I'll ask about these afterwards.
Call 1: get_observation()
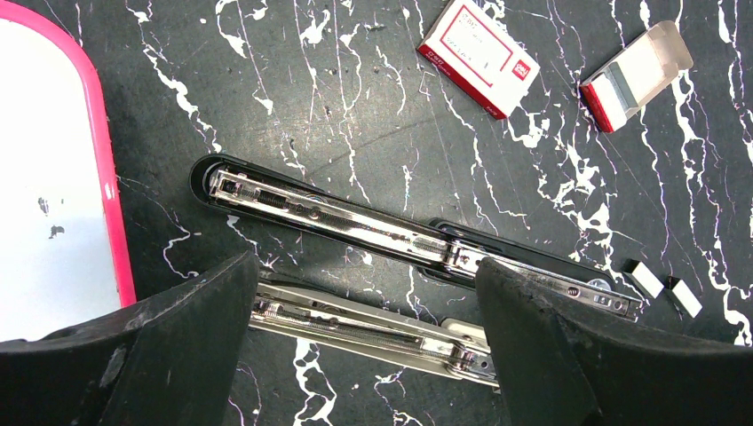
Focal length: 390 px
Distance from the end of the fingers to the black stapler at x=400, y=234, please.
about 6.3 cm

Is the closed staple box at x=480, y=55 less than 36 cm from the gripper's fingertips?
yep

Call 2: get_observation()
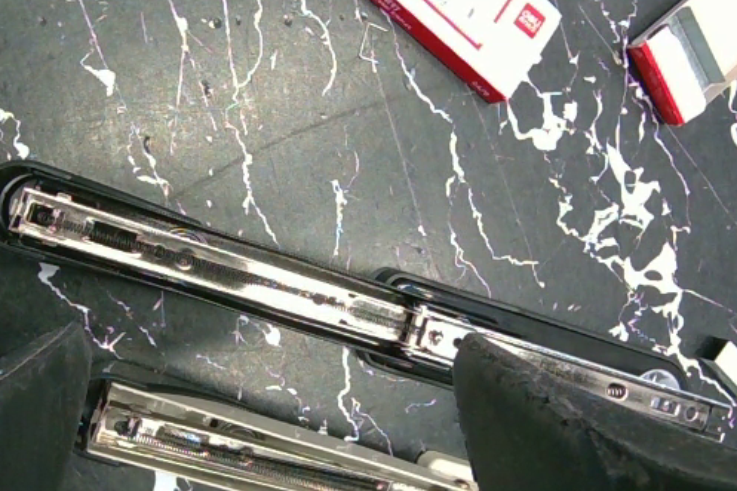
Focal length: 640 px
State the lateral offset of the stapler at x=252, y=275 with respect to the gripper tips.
0.5 cm to the left

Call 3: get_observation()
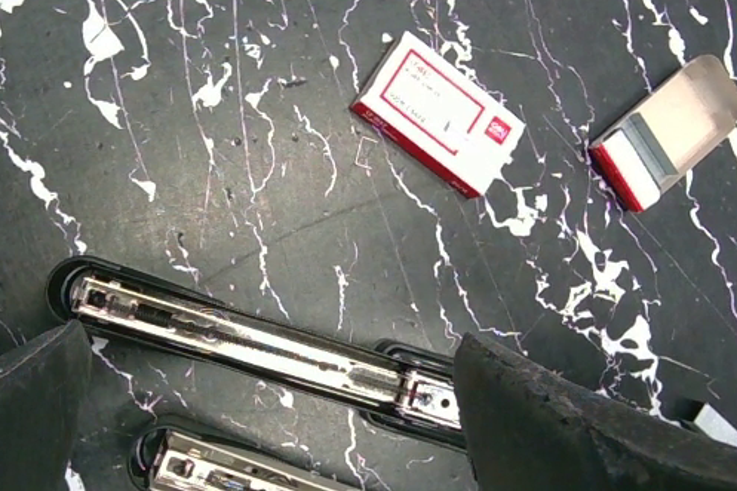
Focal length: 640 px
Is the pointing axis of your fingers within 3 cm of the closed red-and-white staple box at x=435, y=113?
nope

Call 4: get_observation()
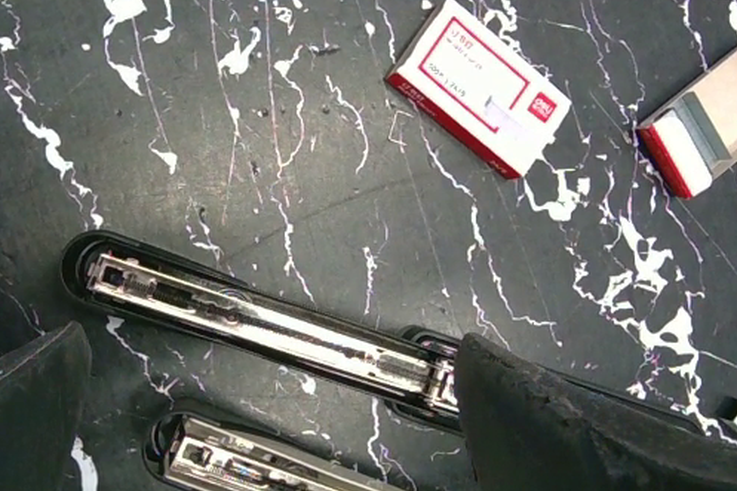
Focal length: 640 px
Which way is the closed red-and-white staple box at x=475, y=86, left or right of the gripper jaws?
right

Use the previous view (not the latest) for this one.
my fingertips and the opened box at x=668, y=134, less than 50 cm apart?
yep

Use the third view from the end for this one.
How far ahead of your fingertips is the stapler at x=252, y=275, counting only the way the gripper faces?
about 4.5 cm

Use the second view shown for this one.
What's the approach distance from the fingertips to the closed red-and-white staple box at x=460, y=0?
about 13.3 cm

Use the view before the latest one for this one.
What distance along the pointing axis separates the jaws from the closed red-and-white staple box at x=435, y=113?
about 14.3 cm

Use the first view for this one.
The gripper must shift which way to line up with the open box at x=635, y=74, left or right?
right

